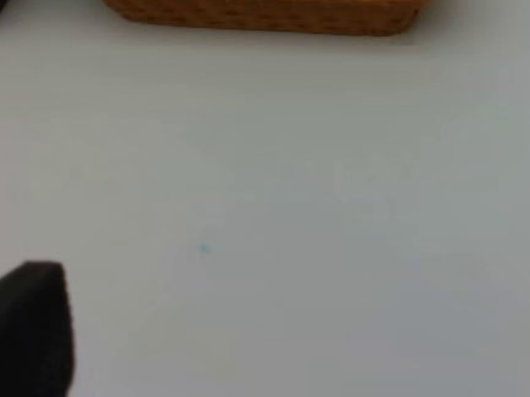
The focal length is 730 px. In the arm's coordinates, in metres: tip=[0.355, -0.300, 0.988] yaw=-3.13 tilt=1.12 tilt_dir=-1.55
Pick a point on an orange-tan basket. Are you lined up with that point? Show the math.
Orange-tan basket: pixel (257, 1)
Going straight down, the gripper lands: below the image
Offset right in the image ~ -0.067 m
Offset up in the image ~ 0.342 m
Image right, in the arm's axes = (cos(yaw), sin(yaw)) = (cos(-3.13), sin(-3.13)) = (-1.000, -0.012)
Image up, in the arm's axes = (-sin(yaw), cos(yaw)) = (0.012, -1.000)
Move = offset right * image right + offset up * image up = -0.067 * (-1.000, -0.012) + 0.342 * (0.012, -1.000) = (0.071, -0.341) m
New position = tip + move = (0.355, -0.300) + (0.071, -0.341) = (0.426, -0.641) m
Length of the move = sqrt(0.071**2 + (-0.341)**2) = 0.348 m
Lined up (within 0.02 m)? 0.348 >= 0.02, so no
